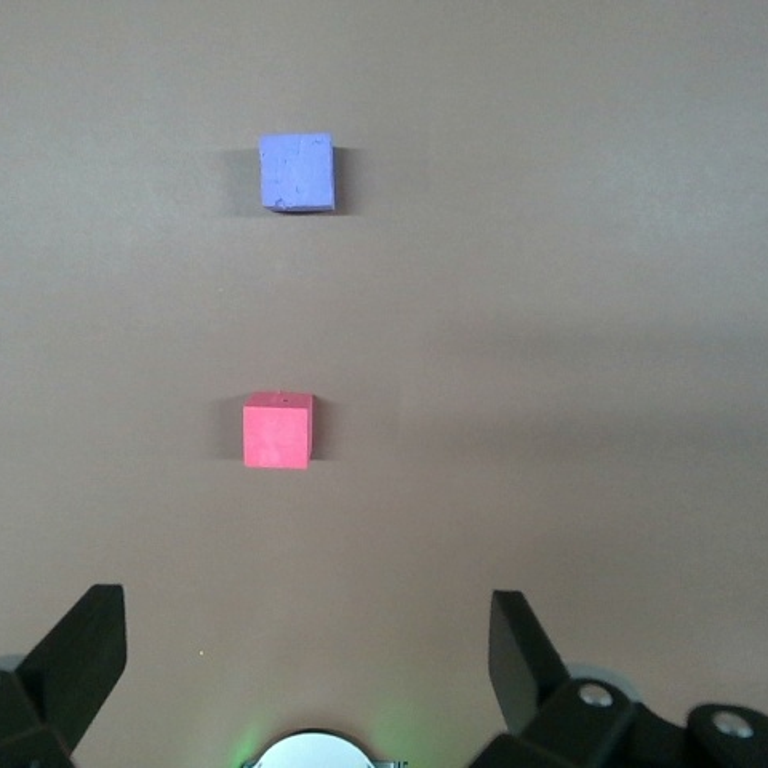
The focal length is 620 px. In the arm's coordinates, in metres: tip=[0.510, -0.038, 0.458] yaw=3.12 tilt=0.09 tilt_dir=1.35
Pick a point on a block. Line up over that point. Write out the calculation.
Block: at (298, 164)
Spot straight below the gripper: (345, 371)
Gap right in the image ≈ -0.035 m
Gap up in the image ≈ 0.188 m
Image right, in the arm's axes = (cos(yaw), sin(yaw)) = (cos(3.12), sin(3.12)) = (-1.000, 0.022)
Image up, in the arm's axes = (-sin(yaw), cos(yaw)) = (-0.022, -1.000)
Move = gap right × image right + gap up × image up = -0.035 × (-1.000, 0.022) + 0.188 × (-0.022, -1.000) = (0.031, -0.189) m
Goal = tip + move = (0.510, -0.038) + (0.031, -0.189) = (0.541, -0.227) m
Length of the move = √(0.031² + (-0.189)²) = 0.192 m
Lined up before moving (within 0.02 m)? 0.192 ≥ 0.02, so no
